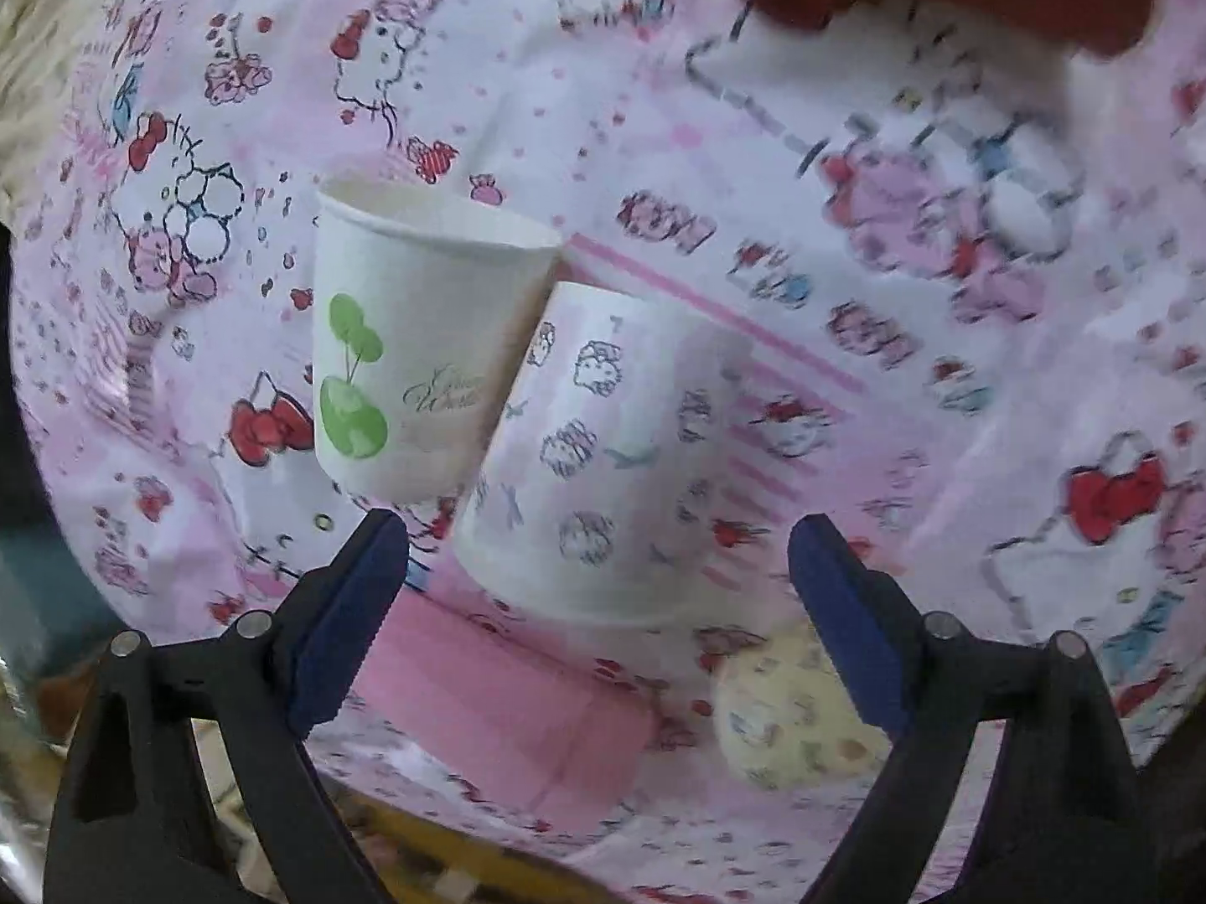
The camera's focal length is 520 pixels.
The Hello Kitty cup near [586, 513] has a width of 0.054 m.
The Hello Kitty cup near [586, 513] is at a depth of 0.105 m.
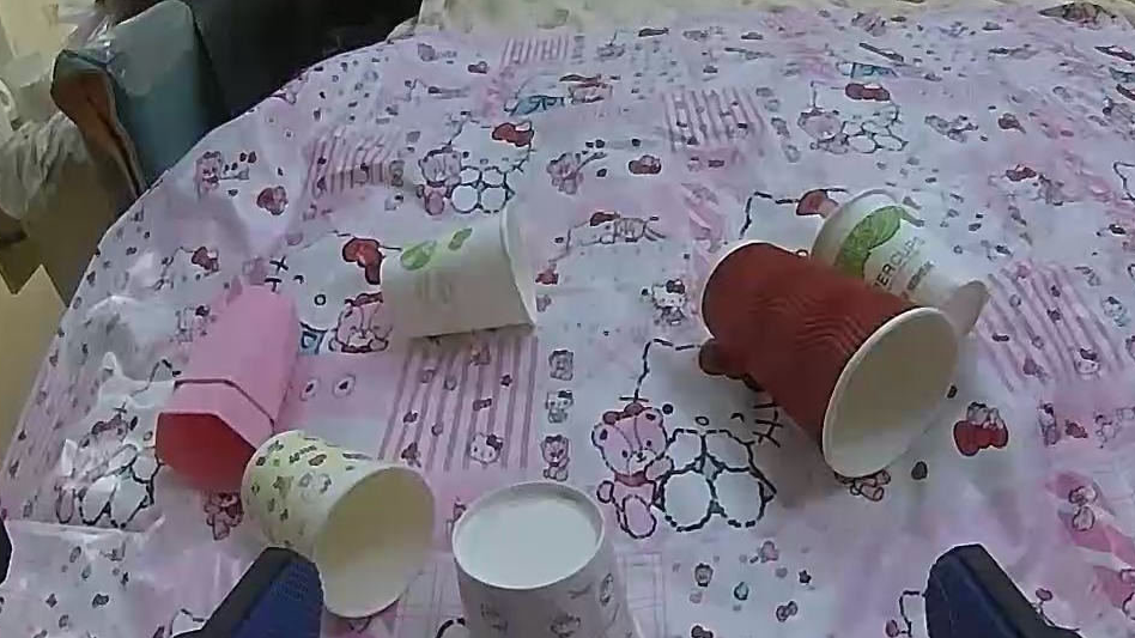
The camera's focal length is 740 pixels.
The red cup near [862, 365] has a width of 0.070 m.
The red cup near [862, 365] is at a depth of 0.297 m.
